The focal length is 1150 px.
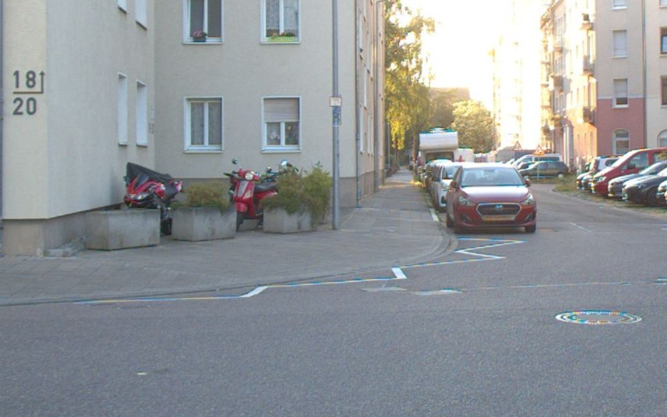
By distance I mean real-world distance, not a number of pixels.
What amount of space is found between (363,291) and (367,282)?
1.39 meters

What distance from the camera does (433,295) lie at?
14.2 m

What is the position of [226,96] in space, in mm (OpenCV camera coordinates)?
(-3169, -3179, 34555)

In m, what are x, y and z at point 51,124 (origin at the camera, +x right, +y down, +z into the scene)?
(-4.30, -1.25, 18.08)

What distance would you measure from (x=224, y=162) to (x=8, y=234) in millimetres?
16681

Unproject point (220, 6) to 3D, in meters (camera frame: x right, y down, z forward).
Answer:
(-3.39, -5.80, 34.83)

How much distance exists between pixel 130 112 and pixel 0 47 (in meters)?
8.00

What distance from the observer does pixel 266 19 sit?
34.7m

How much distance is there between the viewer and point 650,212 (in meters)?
37.1

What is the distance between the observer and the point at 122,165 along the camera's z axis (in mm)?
24815

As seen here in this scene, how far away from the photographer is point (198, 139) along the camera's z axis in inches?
1379

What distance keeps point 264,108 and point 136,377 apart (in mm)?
26476

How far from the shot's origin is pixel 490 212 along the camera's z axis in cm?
2451

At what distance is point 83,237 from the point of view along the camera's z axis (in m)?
21.0

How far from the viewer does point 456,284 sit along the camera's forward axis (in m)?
15.7

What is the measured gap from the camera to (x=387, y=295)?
1451 cm
